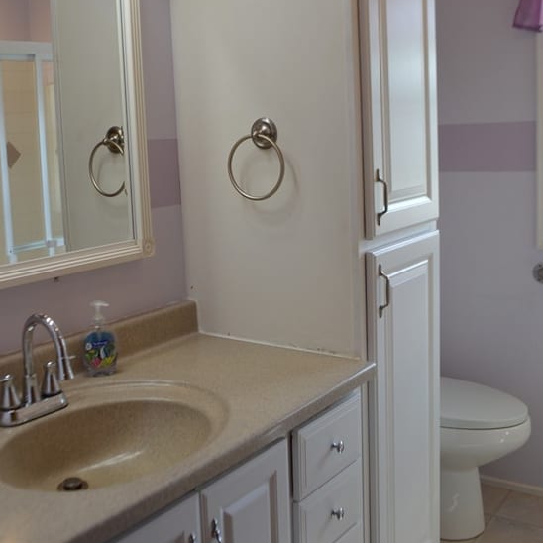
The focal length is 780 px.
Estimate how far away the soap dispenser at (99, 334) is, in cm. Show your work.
Opposite edges: (100, 301), (100, 375)
Physical span ~ 16.4 cm
Span in pixels = 375 - 301 = 74 px
Distance from the camera = focal length * physical span / span in pixels = 780 * 16.4 / 74 = 172.9 cm
